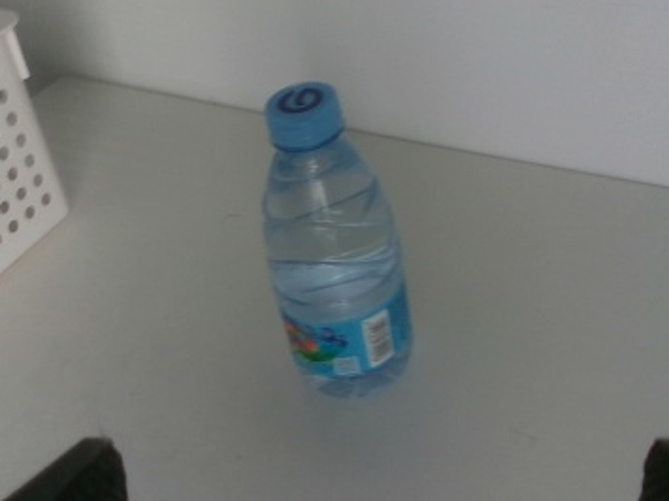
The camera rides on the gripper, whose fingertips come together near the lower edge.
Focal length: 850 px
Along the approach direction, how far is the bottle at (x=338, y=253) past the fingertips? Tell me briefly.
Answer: Still 26.4 centimeters.
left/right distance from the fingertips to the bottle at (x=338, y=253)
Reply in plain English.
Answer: 0.7 centimeters to the left to line up with the bottle at (x=338, y=253).
